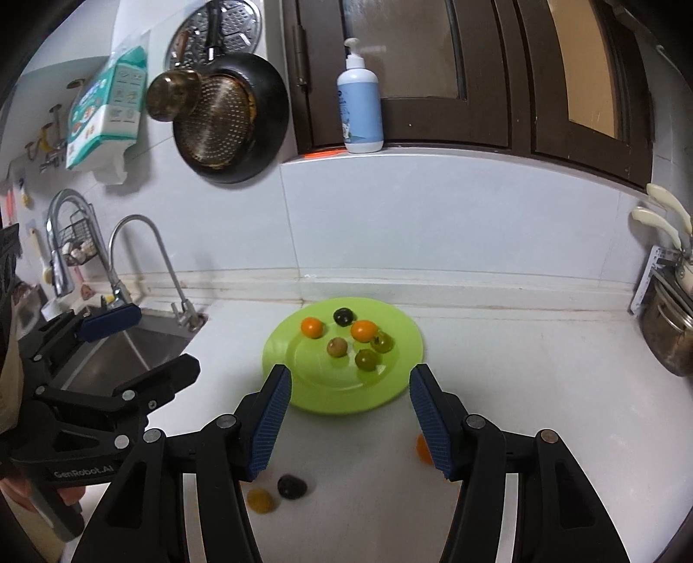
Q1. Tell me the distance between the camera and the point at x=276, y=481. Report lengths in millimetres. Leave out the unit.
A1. 218

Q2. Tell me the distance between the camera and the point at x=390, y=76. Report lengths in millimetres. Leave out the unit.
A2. 317

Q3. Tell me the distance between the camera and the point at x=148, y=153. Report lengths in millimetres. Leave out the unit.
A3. 366

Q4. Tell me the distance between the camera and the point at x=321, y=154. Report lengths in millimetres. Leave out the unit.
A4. 371

